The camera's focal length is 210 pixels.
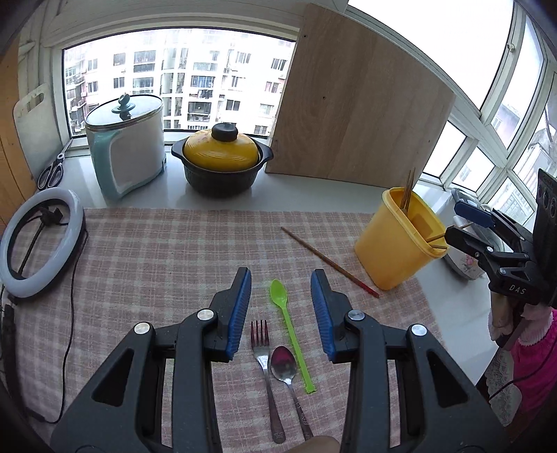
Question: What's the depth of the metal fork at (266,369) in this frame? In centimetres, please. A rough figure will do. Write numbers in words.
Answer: Twenty-three centimetres

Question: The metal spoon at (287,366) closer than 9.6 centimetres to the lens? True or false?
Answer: False

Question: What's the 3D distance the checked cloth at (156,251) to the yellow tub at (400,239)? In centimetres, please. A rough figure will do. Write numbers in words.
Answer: Thirty-eight centimetres

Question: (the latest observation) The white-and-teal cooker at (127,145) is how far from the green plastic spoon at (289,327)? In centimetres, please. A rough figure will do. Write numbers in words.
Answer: Thirty-nine centimetres

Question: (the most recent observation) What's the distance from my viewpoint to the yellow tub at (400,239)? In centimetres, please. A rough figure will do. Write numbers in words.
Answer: Twenty-nine centimetres

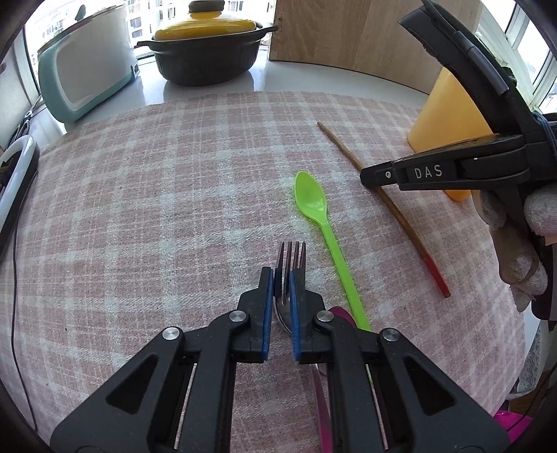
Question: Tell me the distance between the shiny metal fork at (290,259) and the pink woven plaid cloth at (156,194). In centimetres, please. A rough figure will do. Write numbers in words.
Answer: Twelve centimetres

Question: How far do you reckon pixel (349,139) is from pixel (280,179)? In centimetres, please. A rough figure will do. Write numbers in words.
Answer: Ten centimetres

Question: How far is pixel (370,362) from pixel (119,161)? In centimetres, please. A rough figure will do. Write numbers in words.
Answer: Twenty-four centimetres

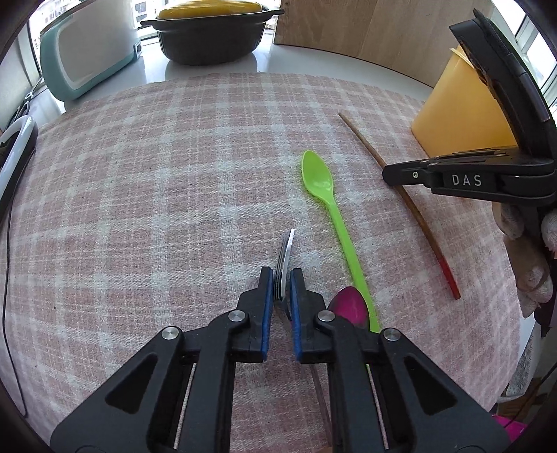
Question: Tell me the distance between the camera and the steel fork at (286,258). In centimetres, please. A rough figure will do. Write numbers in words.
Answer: Thirteen centimetres

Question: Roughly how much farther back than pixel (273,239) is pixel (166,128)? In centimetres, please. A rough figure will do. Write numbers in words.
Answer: Two centimetres

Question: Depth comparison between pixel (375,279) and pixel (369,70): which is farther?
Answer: Pixel (369,70)

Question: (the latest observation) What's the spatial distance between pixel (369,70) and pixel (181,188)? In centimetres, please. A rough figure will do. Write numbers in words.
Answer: Thirty-nine centimetres

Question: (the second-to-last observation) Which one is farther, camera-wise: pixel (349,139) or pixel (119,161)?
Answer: Pixel (349,139)

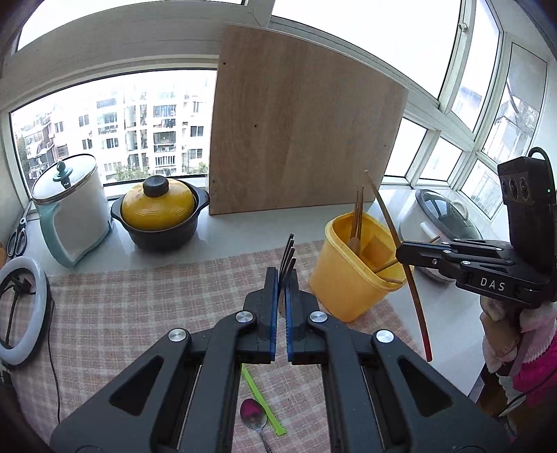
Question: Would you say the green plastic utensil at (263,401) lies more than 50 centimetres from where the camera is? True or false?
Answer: False

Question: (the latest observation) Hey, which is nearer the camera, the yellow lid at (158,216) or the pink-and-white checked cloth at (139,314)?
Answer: The pink-and-white checked cloth

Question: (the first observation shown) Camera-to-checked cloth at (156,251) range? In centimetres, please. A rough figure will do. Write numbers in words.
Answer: Twenty-nine centimetres

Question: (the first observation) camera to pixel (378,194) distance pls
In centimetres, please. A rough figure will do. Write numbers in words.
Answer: Fifty-nine centimetres

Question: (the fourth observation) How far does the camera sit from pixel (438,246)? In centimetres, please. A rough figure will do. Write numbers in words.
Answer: Fifteen centimetres

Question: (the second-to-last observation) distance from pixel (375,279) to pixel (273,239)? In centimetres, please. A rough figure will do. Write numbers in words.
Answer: Eight centimetres

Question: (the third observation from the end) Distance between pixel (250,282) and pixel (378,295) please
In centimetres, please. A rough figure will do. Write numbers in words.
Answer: Nine centimetres

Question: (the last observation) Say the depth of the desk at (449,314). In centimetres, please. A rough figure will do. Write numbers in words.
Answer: Thirty-eight centimetres

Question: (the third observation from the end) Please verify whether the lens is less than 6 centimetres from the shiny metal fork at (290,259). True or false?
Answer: False

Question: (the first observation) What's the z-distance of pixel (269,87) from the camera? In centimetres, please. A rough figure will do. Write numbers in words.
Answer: Forty-seven centimetres

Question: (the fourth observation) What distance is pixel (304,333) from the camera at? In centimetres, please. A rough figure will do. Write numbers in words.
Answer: Seven centimetres

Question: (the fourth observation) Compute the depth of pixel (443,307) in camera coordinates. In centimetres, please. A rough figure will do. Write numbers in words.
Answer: Forty centimetres

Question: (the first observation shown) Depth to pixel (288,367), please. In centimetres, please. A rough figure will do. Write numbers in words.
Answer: Twenty-three centimetres

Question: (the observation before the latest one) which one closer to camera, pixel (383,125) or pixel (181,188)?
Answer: Pixel (181,188)

